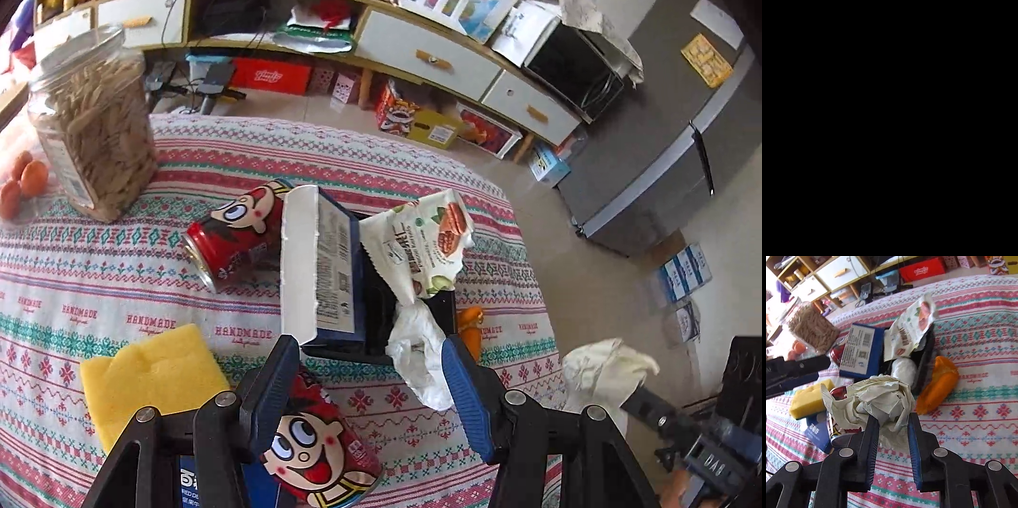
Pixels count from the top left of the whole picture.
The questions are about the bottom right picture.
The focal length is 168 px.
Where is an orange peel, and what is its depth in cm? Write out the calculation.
Pixel: (938, 386)
Opposite edges: (927, 414), (951, 360)
Size in pixels = √((951 − 927)² + (414 − 360)²) = 59 px
True size ≈ 7.3 cm
Distance from the camera = focal length × true size / size in pixels = 168 × 7.3 / 59 = 20.8 cm
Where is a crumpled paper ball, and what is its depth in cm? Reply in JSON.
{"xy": [878, 398], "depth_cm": 11.2}
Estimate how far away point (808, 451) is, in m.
0.267
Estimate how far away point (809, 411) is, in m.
0.265
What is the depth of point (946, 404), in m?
0.198
